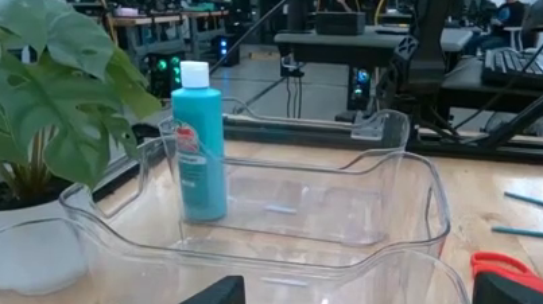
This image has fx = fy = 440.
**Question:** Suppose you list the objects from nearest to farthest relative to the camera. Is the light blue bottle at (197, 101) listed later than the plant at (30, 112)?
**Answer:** yes

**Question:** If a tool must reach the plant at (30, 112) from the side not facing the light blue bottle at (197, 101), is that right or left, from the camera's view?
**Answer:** left

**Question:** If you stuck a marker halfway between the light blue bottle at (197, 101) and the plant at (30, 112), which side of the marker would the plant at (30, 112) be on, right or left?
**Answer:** left

